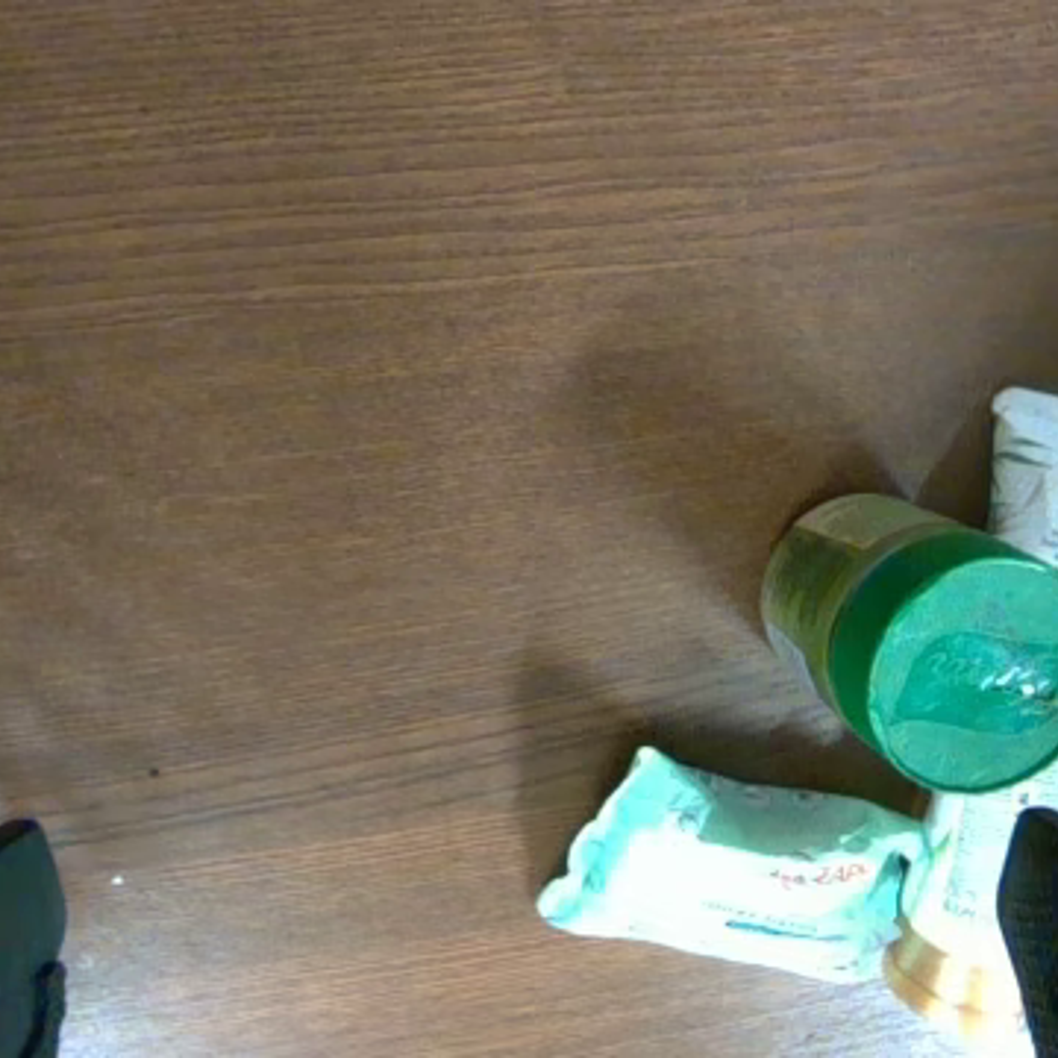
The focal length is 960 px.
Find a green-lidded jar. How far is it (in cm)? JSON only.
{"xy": [936, 633], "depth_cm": 24.0}
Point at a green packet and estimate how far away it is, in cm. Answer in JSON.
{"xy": [742, 871], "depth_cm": 30.1}
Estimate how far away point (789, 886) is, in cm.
30.3
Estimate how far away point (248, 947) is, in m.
0.333
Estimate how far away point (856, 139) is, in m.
0.292
